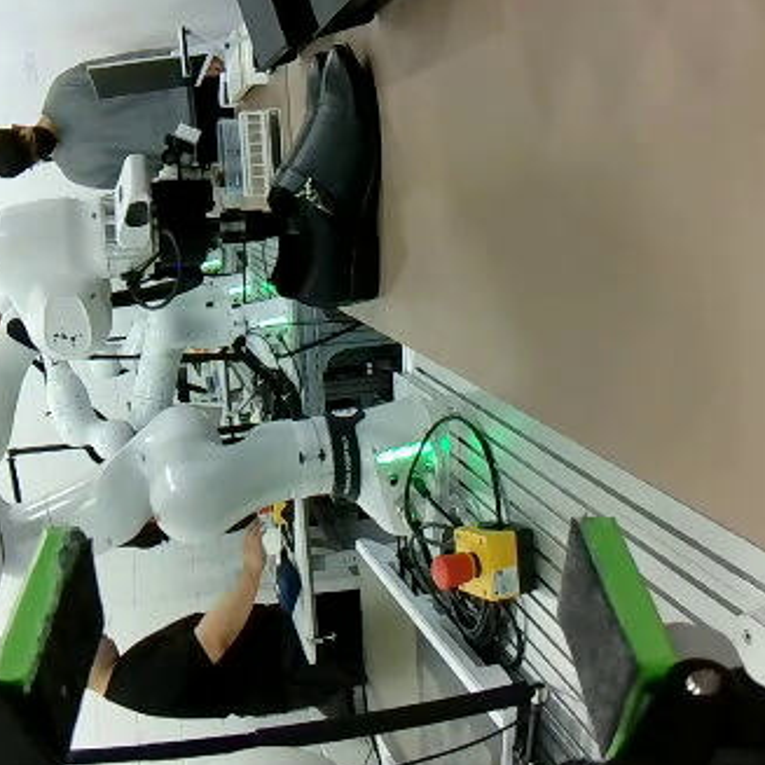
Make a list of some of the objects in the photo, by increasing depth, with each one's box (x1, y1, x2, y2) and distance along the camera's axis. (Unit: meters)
1. black leather shoe: [269, 47, 381, 309], 0.832 m
2. yellow emergency stop box: [454, 526, 531, 601], 0.855 m

